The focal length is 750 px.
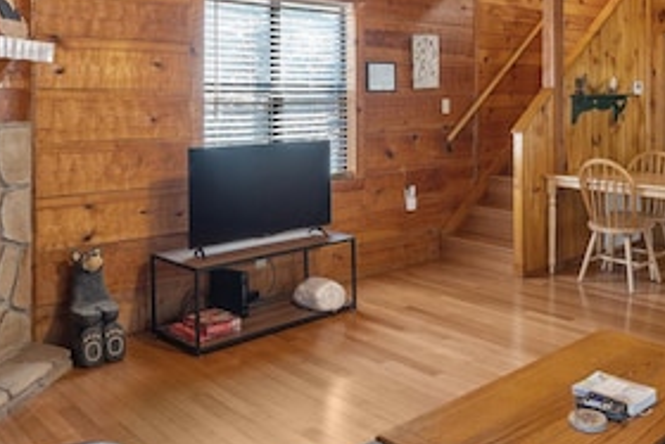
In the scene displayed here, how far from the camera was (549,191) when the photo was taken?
17.8ft

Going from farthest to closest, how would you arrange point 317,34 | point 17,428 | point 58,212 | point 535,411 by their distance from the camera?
point 317,34 → point 58,212 → point 17,428 → point 535,411

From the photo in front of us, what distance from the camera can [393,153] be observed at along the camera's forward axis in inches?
218

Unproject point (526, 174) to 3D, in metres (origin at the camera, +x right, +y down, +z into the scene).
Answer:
(1.43, -0.35, 5.35)

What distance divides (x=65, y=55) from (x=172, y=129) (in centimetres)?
70

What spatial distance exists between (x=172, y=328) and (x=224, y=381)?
0.76m

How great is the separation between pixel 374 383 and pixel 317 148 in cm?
167

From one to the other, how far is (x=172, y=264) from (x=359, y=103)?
1779 millimetres

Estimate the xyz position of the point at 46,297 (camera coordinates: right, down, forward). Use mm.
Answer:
(-1414, 364, 4180)

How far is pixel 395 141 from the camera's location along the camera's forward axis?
18.2ft

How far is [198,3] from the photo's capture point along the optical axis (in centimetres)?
447

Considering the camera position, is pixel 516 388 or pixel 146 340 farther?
pixel 146 340

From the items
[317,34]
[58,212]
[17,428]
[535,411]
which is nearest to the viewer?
[535,411]

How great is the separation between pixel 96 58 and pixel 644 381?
3190 millimetres

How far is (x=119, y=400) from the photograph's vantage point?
359 centimetres

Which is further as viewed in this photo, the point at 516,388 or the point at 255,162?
the point at 255,162

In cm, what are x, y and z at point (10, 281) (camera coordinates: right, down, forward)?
(-149, 26, 392)

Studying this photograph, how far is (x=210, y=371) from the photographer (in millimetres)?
3880

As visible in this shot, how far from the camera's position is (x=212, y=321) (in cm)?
430

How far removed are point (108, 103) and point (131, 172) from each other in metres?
0.40

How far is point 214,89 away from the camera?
467 centimetres

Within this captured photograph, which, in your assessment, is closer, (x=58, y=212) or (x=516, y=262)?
(x=58, y=212)

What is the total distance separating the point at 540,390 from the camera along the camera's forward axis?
2.34 metres
